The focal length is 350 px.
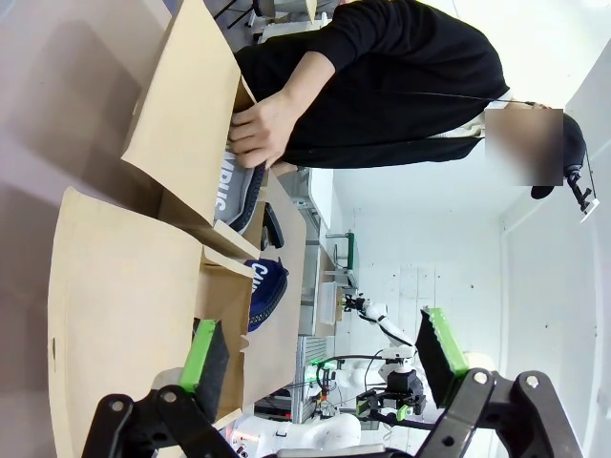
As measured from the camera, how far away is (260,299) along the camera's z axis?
720 mm

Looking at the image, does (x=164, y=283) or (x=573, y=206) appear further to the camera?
(x=573, y=206)

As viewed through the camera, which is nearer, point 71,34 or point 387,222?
point 71,34

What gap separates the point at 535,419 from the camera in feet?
0.230

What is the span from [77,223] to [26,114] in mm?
125

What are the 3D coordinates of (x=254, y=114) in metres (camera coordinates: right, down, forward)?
(-0.073, -0.170, 0.470)

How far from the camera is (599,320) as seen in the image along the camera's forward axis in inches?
62.32

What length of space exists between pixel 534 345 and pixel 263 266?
2735 millimetres

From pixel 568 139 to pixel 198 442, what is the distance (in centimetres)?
97.3

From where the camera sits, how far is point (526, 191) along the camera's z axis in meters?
2.949

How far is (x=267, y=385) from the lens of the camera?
0.871 m

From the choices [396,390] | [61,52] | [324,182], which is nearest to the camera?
[61,52]

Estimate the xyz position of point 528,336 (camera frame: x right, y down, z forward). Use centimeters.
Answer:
(196.6, 90.2, 251.9)

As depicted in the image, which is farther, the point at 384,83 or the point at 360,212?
the point at 360,212

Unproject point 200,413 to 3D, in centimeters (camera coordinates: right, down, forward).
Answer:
(-2.9, 5.0, 8.5)

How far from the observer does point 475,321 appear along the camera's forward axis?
10.357 feet

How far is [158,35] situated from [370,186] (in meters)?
3.227

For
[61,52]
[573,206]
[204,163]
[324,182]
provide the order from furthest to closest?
1. [573,206]
2. [324,182]
3. [204,163]
4. [61,52]

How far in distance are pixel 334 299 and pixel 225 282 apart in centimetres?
192.6

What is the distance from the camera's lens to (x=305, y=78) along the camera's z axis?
1.714 feet

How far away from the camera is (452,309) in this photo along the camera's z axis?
3.262m

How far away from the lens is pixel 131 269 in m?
0.266

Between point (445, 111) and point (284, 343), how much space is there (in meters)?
0.793
